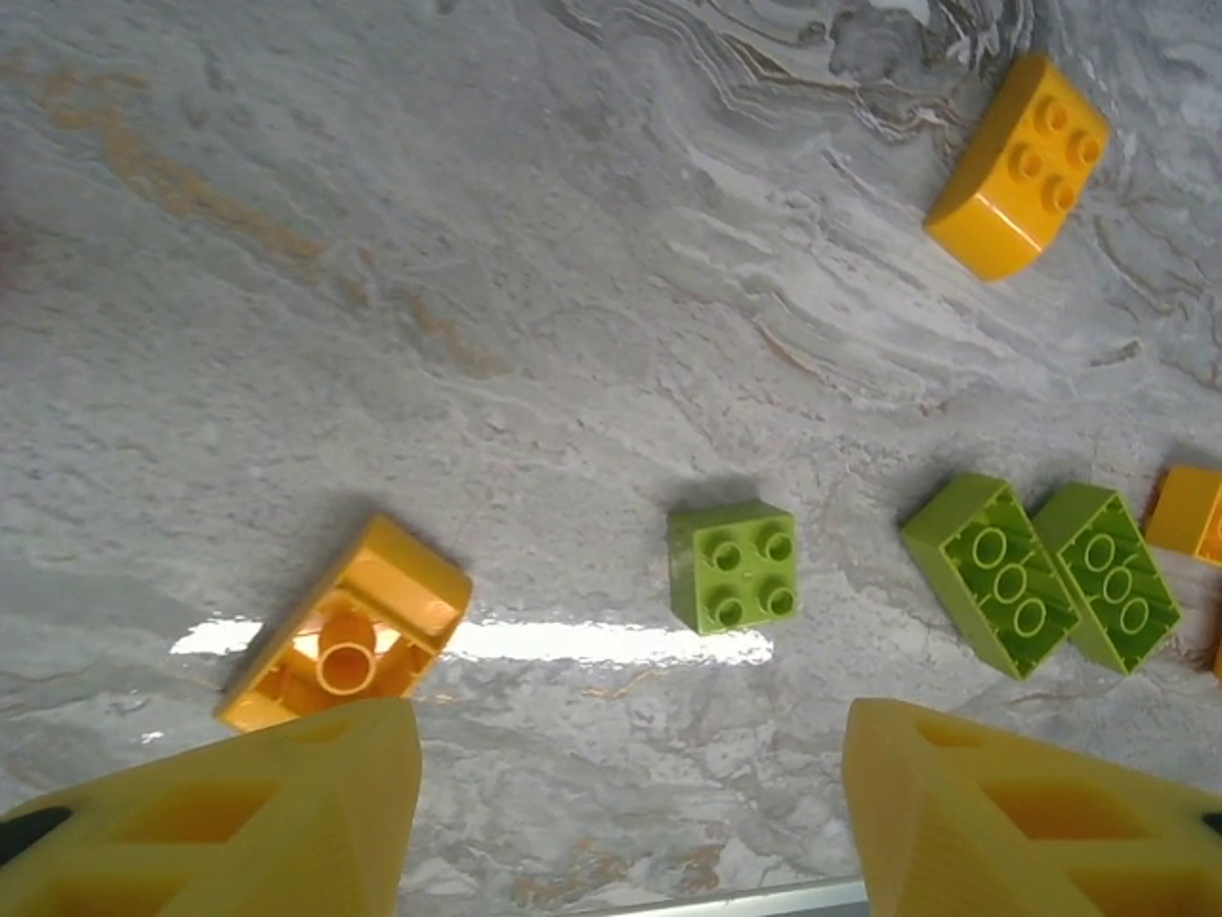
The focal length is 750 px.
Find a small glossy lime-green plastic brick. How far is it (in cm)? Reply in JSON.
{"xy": [974, 543], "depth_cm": 23.2}
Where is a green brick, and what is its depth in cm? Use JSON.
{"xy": [1089, 530], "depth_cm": 25.2}
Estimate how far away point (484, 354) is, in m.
0.197
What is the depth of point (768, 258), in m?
0.219
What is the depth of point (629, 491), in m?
0.216
